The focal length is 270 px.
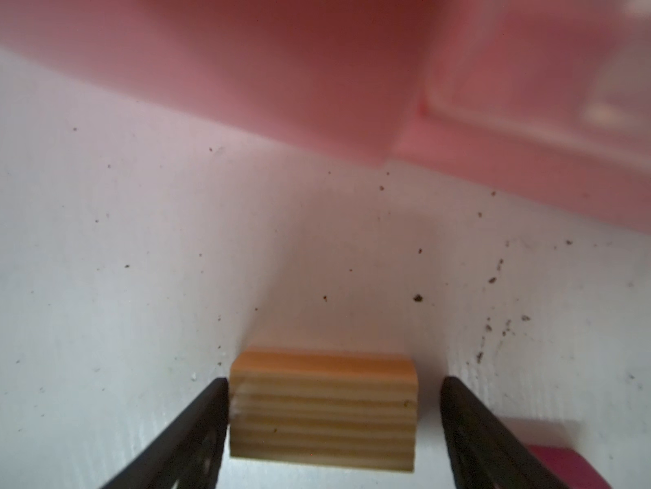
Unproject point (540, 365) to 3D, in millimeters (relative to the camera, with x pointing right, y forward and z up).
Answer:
(79, 99, -41)

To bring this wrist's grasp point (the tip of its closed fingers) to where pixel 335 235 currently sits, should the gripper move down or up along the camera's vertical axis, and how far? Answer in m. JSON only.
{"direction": "up", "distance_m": 0.053}

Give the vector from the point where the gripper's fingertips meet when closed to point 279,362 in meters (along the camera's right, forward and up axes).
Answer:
(-0.019, 0.002, 0.011)

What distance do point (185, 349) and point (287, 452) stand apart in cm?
5.2

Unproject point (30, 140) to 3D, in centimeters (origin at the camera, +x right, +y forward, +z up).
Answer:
(-11.2, 10.6, 3.7)

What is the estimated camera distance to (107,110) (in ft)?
0.337

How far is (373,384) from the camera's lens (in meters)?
0.090

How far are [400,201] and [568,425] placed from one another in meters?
0.098

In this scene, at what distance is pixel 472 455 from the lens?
0.084m

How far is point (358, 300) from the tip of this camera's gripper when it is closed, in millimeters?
32

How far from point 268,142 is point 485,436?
4.32 inches

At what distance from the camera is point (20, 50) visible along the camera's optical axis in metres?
0.103

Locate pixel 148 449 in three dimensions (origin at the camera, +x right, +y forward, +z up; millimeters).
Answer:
(-43, 67, -46)

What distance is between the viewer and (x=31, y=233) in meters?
0.108

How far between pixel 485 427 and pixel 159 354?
0.379 ft

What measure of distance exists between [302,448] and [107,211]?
0.107 m

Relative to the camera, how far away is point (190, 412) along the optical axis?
0.082 m

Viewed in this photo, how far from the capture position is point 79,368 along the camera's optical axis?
111mm

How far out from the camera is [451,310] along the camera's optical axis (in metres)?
0.101

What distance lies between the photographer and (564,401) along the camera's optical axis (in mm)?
99

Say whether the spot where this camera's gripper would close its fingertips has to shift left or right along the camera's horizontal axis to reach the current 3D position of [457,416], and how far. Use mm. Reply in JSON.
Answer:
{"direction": "right", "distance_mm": 41}

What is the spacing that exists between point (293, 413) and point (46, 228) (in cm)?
11.4
